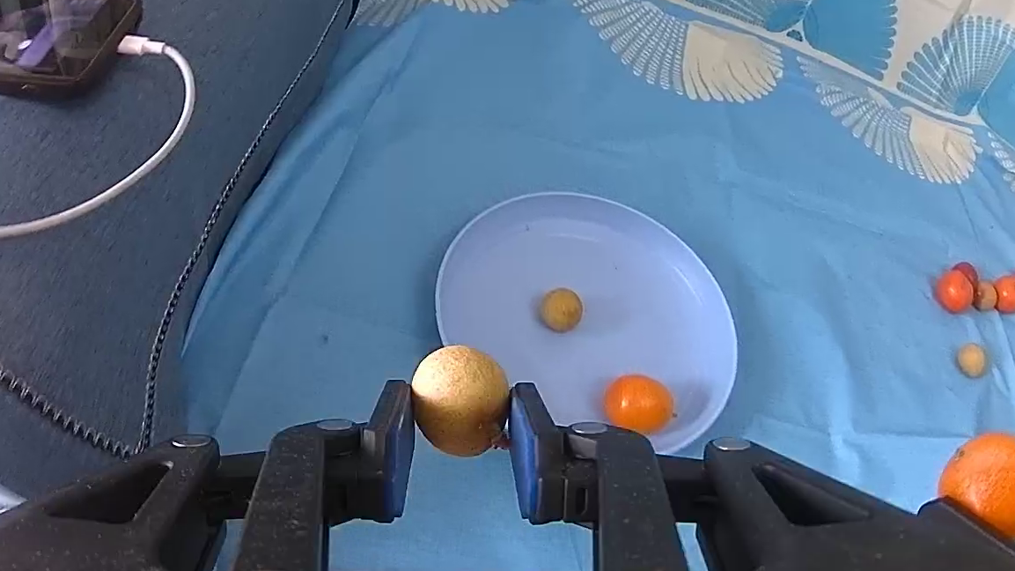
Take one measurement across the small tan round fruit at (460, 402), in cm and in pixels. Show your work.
True span ≈ 2.3 cm
Endpoints: (460, 345), (460, 456)
Apparent span = 456 − 345 = 111 px
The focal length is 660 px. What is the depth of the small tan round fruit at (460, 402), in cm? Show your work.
Distance = focal length × true span / apparent span = 660 × 2.3 / 111 = 13.7 cm
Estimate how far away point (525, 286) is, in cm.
42.1
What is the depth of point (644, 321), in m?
0.420
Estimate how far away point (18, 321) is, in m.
0.216
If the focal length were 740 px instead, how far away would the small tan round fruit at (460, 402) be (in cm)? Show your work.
Distance = focal length × true span / apparent span = 740 × 2.3 / 111 = 15.3 cm
